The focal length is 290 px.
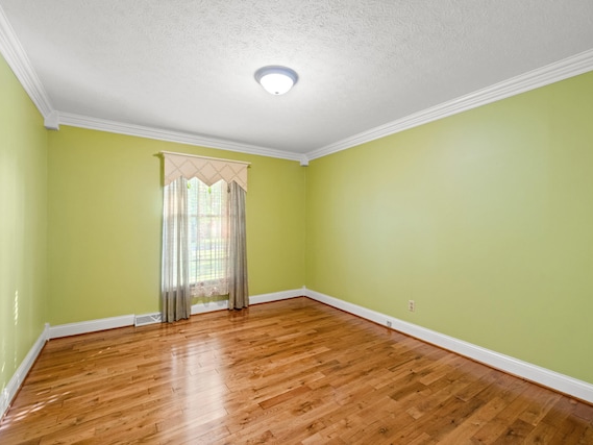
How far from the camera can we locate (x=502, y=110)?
2.57 metres

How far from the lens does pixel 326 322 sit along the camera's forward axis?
12.6ft

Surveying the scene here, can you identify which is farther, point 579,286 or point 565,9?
point 579,286

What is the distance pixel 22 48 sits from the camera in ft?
6.93

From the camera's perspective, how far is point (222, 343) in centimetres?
321

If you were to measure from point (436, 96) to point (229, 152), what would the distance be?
2.99 metres

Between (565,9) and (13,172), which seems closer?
(565,9)

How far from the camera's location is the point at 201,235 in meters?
4.21

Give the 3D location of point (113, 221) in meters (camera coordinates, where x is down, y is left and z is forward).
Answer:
(-0.02, 2.32, 3.69)

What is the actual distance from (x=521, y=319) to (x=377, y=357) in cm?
132

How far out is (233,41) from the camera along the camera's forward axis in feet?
6.51

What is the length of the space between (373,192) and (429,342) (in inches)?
76.5

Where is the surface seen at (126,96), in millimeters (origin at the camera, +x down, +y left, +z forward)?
(-1258, 1687, 2891)

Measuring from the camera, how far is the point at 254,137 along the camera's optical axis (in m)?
4.20

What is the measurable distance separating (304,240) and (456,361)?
10.0 ft

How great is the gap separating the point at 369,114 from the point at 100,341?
4015mm

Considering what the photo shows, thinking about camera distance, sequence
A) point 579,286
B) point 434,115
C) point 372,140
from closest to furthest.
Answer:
point 579,286, point 434,115, point 372,140

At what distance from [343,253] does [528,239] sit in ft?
7.86

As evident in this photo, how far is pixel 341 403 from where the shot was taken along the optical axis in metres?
2.12

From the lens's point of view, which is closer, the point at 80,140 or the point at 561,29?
the point at 561,29

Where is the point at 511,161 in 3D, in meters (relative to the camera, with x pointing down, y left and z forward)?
(-0.55, -1.93, 2.51)

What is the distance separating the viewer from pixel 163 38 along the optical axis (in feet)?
6.48

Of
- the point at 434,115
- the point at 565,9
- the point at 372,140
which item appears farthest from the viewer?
the point at 372,140
